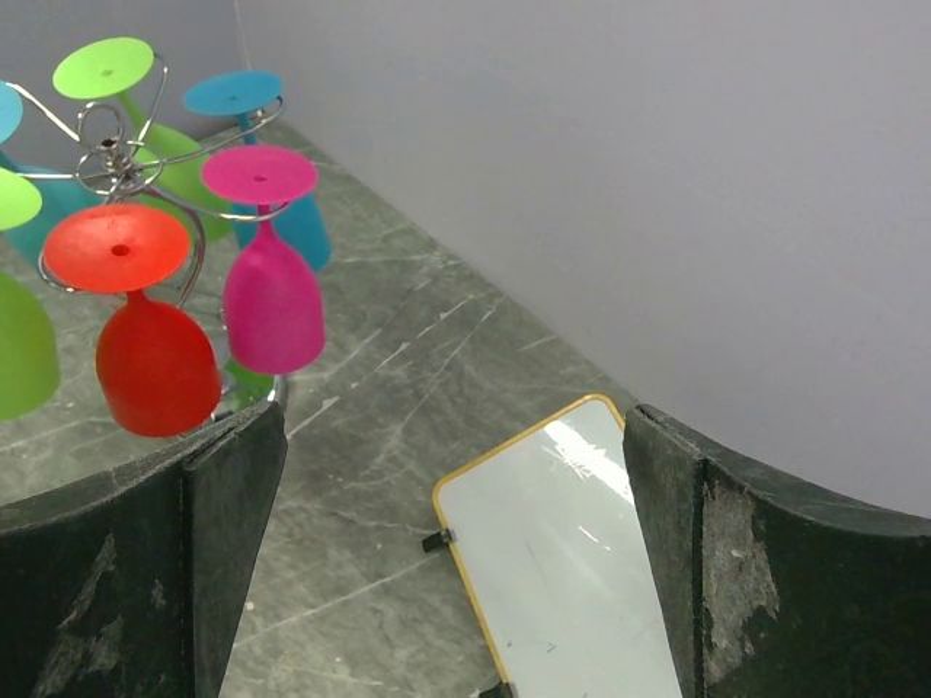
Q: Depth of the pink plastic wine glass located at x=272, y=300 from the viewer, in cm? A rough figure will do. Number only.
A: 45
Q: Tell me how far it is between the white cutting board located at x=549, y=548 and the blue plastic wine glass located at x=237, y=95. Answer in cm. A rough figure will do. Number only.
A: 47
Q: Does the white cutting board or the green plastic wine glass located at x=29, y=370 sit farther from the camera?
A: white cutting board
